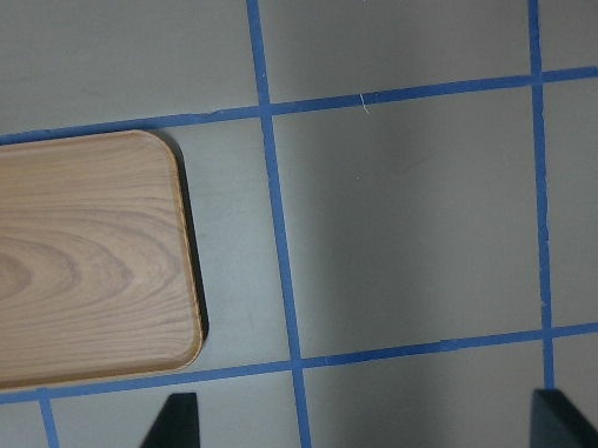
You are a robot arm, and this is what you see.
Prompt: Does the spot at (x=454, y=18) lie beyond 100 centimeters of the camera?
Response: No.

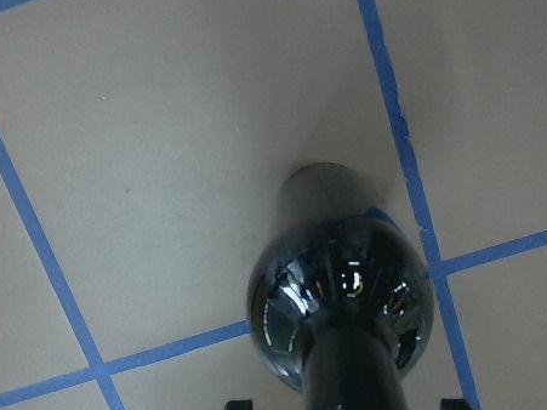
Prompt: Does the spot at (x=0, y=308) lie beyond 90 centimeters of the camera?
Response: No.

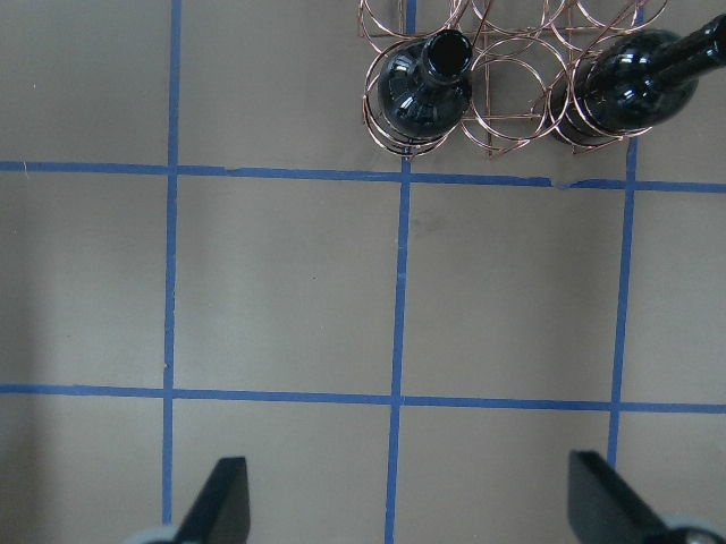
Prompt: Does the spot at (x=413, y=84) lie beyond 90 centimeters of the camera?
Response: No.

